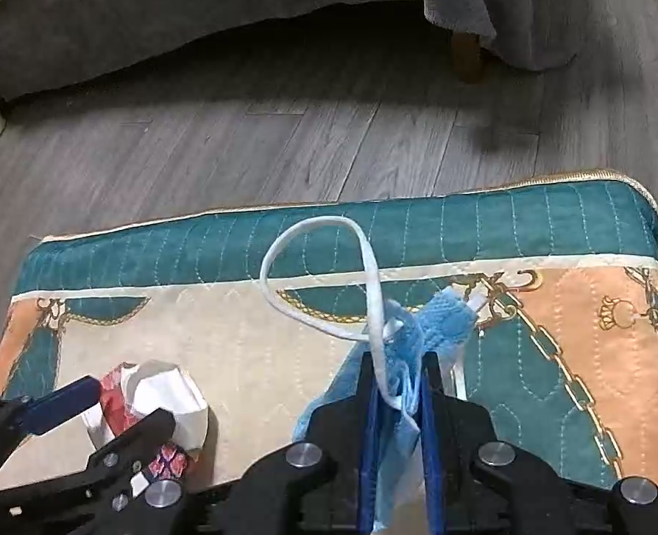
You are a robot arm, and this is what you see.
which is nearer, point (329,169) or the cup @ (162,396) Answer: The cup @ (162,396) is nearer.
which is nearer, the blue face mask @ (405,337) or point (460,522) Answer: Point (460,522) is nearer.
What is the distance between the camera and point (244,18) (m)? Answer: Around 0.639m.
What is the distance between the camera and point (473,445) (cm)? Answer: 7.9cm or so.
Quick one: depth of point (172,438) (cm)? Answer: Roughly 21.8cm.
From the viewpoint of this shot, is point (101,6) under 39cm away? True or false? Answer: False.
